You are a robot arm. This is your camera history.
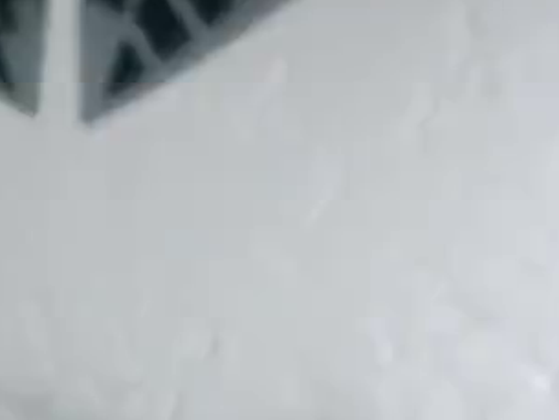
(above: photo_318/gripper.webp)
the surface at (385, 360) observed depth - 0.252 meters
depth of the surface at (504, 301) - 0.260 meters
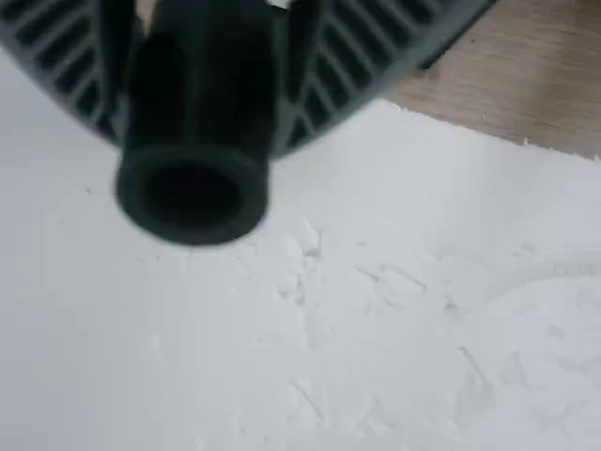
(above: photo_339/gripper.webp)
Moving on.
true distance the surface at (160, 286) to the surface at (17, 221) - 0.088 meters
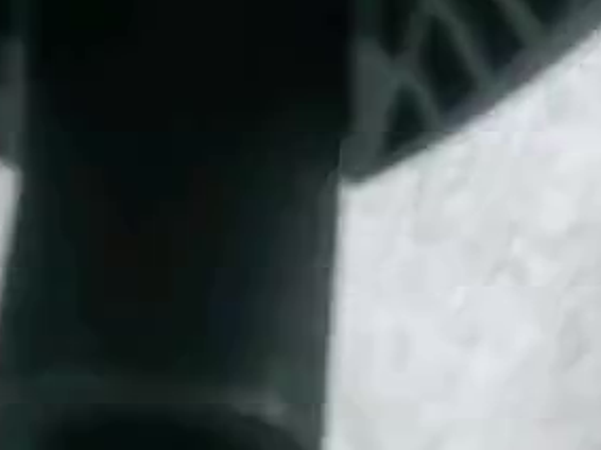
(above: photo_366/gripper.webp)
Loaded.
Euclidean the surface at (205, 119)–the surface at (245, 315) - 0.021 meters
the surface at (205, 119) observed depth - 0.100 meters
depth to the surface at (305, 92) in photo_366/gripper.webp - 0.107 meters
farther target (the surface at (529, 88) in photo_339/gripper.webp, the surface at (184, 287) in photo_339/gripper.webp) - The surface at (184, 287) in photo_339/gripper.webp
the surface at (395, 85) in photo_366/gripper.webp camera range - 0.106 meters
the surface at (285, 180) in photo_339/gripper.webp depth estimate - 0.227 meters
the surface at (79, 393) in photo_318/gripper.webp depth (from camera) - 0.236 meters
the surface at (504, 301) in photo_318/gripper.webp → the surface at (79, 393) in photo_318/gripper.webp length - 0.129 meters
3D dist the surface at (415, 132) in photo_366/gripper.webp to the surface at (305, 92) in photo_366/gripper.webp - 0.014 meters
